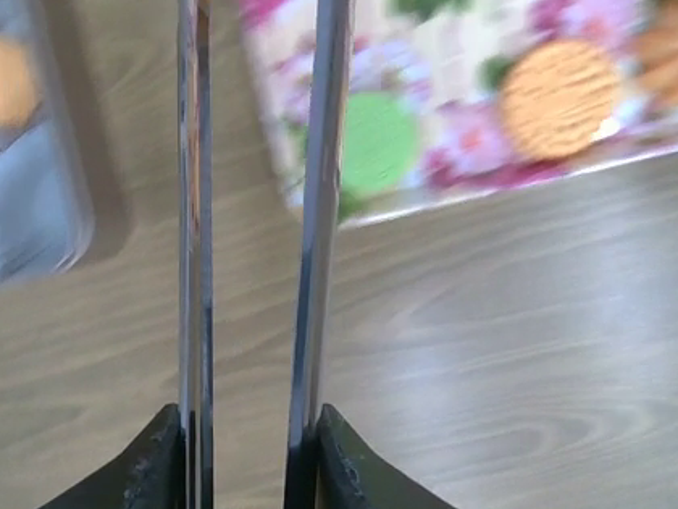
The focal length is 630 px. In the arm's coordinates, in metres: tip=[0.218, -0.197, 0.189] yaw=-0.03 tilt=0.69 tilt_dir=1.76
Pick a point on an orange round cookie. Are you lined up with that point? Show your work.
Orange round cookie: pixel (562, 89)
Going straight down, the gripper lands at: (314, 305)
Error right in the picture ≈ 0.105 m
Error up in the picture ≈ 0.096 m
Picture right, in the arm's axes = (cos(yaw), sin(yaw)) = (cos(-0.03), sin(-0.03)) = (1.000, -0.030)
Picture up, in the arm's axes = (-sin(yaw), cos(yaw)) = (0.030, 1.000)
Move = error right × picture right + error up × picture up = 0.105 × (1.000, -0.030) + 0.096 × (0.030, 1.000) = (0.108, 0.093) m
New position = tip + move = (0.218, -0.197) + (0.108, 0.093) = (0.326, -0.104) m
Length of the move = √(0.108² + 0.093²) = 0.143 m
Lined up (within 0.02 m)? 0.143 ≥ 0.02, so no
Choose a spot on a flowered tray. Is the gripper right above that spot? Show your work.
Flowered tray: pixel (447, 20)
Going straight down, the gripper lands at: (314, 305)
Error right in the picture ≈ 0.057 m
Error up in the picture ≈ 0.129 m
Picture right, in the arm's axes = (cos(yaw), sin(yaw)) = (cos(-0.03), sin(-0.03)) = (1.000, -0.030)
Picture up, in the arm's axes = (-sin(yaw), cos(yaw)) = (0.030, 1.000)
Move = error right × picture right + error up × picture up = 0.057 × (1.000, -0.030) + 0.129 × (0.030, 1.000) = (0.061, 0.127) m
New position = tip + move = (0.218, -0.197) + (0.061, 0.127) = (0.279, -0.070) m
Length of the move = √(0.061² + 0.127²) = 0.141 m
Lined up (within 0.02 m)? 0.141 ≥ 0.02, so no
